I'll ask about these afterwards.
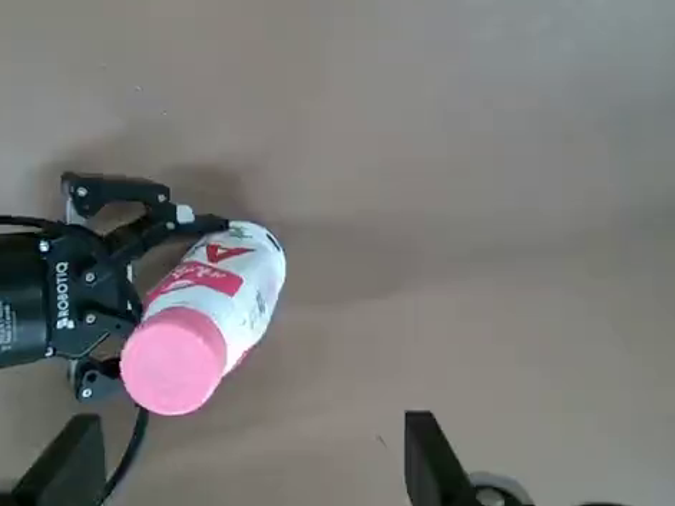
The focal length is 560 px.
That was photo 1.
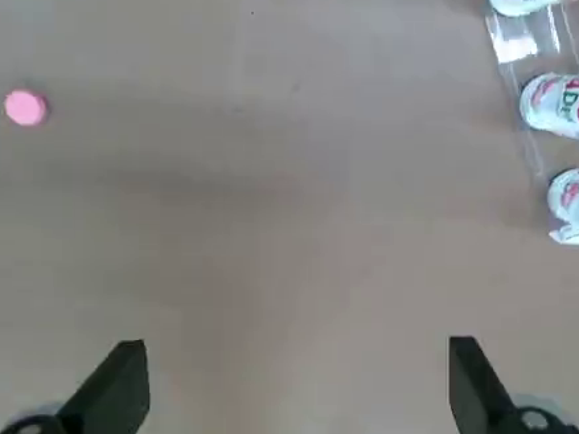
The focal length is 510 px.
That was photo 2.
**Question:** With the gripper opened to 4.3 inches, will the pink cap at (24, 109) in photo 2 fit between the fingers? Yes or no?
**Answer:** Yes

